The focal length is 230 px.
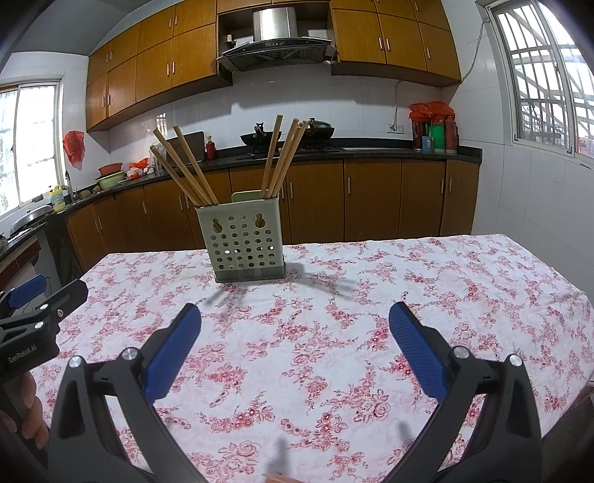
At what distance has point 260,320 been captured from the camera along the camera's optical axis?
0.974 feet

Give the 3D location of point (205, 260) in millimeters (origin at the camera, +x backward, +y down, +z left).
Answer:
(-465, 39, 193)

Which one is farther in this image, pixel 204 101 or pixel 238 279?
pixel 204 101

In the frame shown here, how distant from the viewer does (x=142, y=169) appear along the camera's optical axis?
6.018 feet

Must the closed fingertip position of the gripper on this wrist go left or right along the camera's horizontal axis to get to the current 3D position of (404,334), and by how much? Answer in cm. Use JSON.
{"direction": "right", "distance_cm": 5.2}

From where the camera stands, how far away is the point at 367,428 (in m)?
0.15

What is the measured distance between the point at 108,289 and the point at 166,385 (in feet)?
1.53

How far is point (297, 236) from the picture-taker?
1.60 metres

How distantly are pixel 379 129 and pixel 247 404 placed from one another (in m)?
2.11

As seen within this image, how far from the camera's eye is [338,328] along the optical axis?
10.73 inches

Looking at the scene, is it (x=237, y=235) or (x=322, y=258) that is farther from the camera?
(x=322, y=258)

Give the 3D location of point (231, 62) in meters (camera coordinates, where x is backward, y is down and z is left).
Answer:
(-1.306, -1.393, 0.497)

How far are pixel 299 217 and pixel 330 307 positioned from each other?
1254mm

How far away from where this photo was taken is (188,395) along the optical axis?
0.18m

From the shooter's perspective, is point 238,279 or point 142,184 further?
point 142,184

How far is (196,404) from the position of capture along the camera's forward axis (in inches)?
6.87

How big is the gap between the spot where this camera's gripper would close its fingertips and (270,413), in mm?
136

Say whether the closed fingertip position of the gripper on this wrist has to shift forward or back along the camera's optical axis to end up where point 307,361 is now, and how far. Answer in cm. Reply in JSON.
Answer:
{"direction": "forward", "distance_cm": 10.1}

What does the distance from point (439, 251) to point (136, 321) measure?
59.9 centimetres

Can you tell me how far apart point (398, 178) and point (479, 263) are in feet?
3.88

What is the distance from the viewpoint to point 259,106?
5.619 feet

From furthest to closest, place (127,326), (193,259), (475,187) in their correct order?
(475,187), (193,259), (127,326)

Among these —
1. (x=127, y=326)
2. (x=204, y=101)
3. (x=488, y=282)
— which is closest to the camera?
(x=127, y=326)

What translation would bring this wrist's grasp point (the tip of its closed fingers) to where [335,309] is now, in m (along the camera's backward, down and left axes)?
(-0.177, 0.058, -0.055)

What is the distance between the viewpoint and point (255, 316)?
0.30 meters

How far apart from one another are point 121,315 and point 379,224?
5.118 ft

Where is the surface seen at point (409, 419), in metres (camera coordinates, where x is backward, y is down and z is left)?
(-0.144, 0.165, -0.106)
